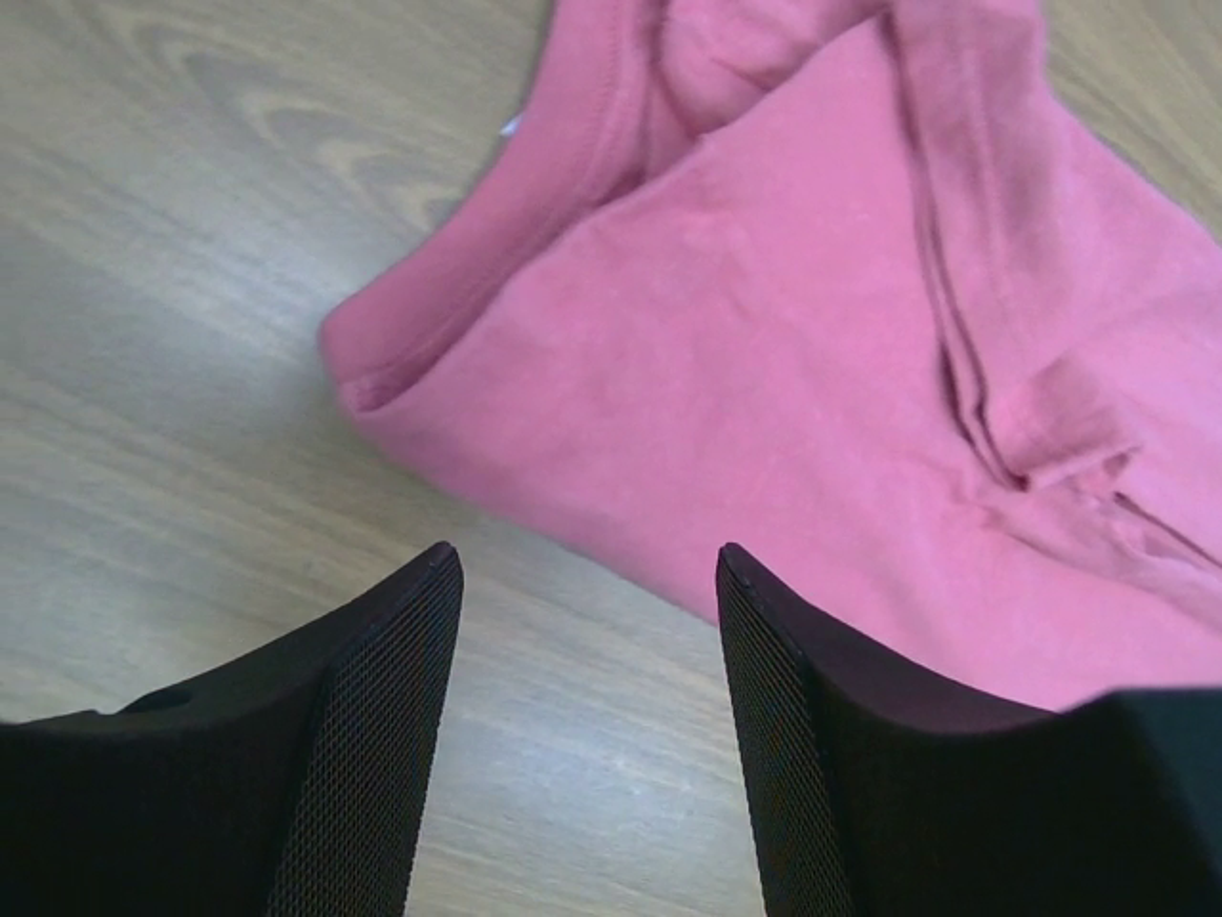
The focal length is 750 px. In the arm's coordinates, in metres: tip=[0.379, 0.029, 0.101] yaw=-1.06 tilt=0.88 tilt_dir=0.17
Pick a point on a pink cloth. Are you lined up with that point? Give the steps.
Pink cloth: pixel (795, 285)
Spot straight below the gripper: (497, 517)
Offset right in the picture: about 0.103 m
Offset up in the picture: about 0.073 m
Picture right, in the arm's axes = (cos(yaw), sin(yaw)) = (cos(-1.06), sin(-1.06)) = (0.489, -0.872)
Picture up, in the arm's axes = (-sin(yaw), cos(yaw)) = (0.872, 0.489)
Move = offset right * picture right + offset up * picture up = 0.103 * (0.489, -0.872) + 0.073 * (0.872, 0.489) = (0.114, -0.054) m
Target = tip + move = (0.379, 0.029) + (0.114, -0.054) = (0.493, -0.025) m
Length of the move = sqrt(0.114^2 + (-0.054)^2) = 0.126 m
Lined up (within 0.02 m)? 0.126 >= 0.02, so no
